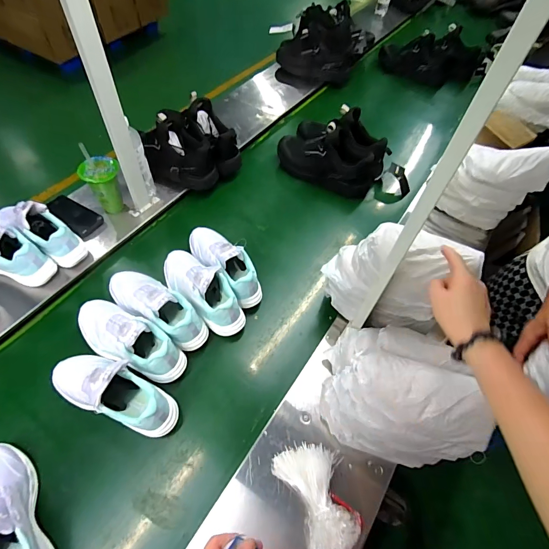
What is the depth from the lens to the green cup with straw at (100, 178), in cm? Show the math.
Edge pixels: (80, 142), (122, 211)
True size across the line of sight ~ 20.7 cm
Apparent size = sqrt((122 - 80)**2 + (211 - 142)**2) = 81 px
Focal length ~ 340 px
Distance = focal length * true size / apparent size = 340 * 20.7 / 81 = 86.9 cm
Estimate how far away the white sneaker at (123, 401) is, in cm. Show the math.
Edge pixels: (56, 365), (179, 418)
True size across the line of sight ~ 24.7 cm
Apparent size = sqrt((179 - 56)**2 + (418 - 365)**2) = 134 px
Distance = focal length * true size / apparent size = 340 * 24.7 / 134 = 62.7 cm
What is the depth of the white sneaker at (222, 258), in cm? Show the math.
Edge pixels: (193, 229), (261, 301)
True size across the line of sight ~ 23.9 cm
Apparent size = sqrt((261 - 193)**2 + (301 - 229)**2) = 99 px
Distance = focal length * true size / apparent size = 340 * 23.9 / 99 = 82.1 cm
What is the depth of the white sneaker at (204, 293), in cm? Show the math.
Edge pixels: (169, 253), (243, 328)
True size across the line of sight ~ 24.3 cm
Apparent size = sqrt((243 - 169)**2 + (328 - 253)**2) = 105 px
Distance = focal length * true size / apparent size = 340 * 24.3 / 105 = 78.7 cm
